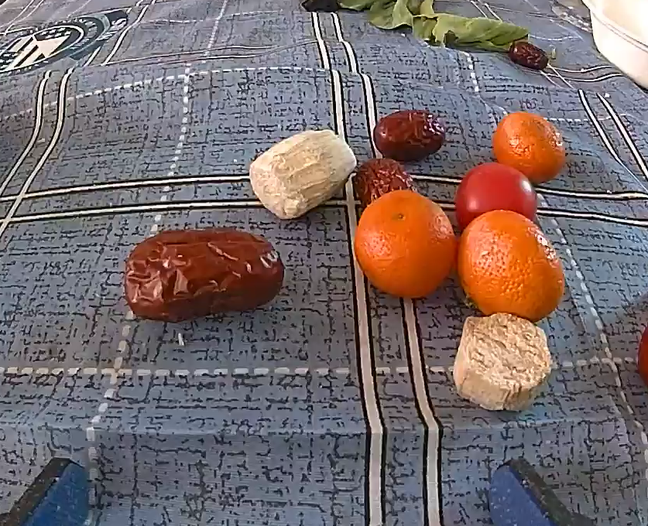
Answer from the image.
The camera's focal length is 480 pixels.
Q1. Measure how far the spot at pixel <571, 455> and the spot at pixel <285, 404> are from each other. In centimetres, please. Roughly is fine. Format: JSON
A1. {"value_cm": 8}

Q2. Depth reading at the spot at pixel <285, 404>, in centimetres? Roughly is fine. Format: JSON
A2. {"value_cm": 12}

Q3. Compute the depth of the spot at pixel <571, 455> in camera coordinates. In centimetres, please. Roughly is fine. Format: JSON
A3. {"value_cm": 11}

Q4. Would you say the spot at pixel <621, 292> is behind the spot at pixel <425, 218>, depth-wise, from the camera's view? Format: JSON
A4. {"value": true}

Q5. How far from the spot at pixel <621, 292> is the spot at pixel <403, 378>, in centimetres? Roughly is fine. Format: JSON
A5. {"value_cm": 10}

